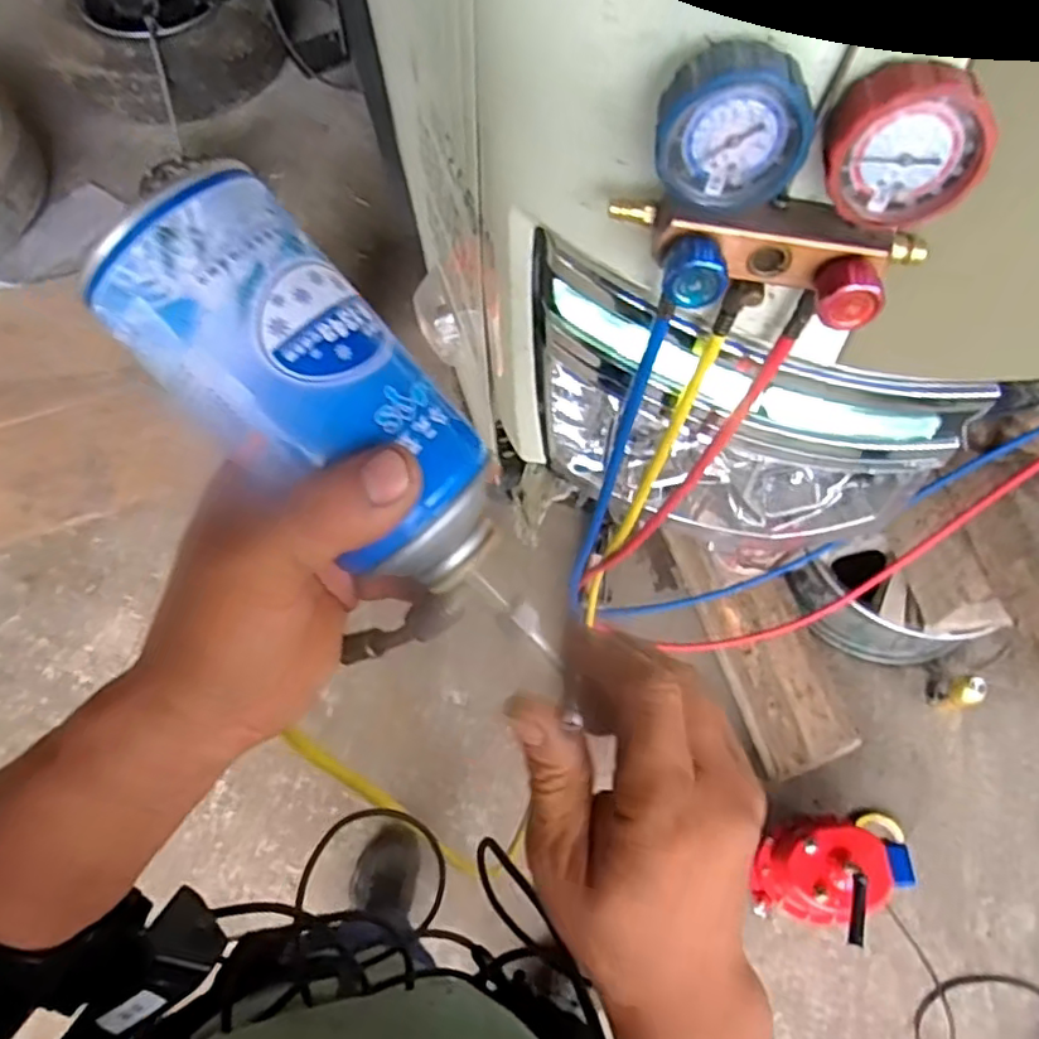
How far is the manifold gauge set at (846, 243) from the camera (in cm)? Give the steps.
Endpoints: (609, 204), (958, 202)
Actual size: about 18.2 cm
Size in pixels = sqrt((958 - 609)^2 + (204 - 202)^2) = 349 px
Focal length: about 740 px
Distance from the camera = focal length * actual size / size in pixels = 740 * 18.2 / 349 = 38.6 cm
